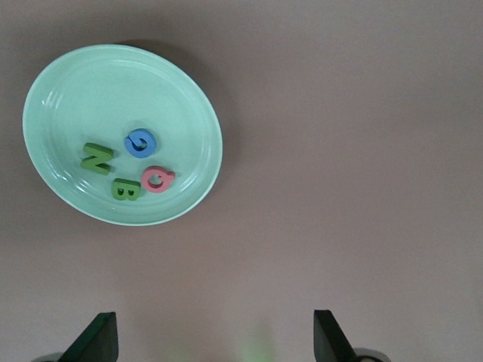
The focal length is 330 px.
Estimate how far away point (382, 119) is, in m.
0.365
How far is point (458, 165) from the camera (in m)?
0.401
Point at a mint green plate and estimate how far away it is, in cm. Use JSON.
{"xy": [100, 92], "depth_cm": 33.1}
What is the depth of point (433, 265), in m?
0.489
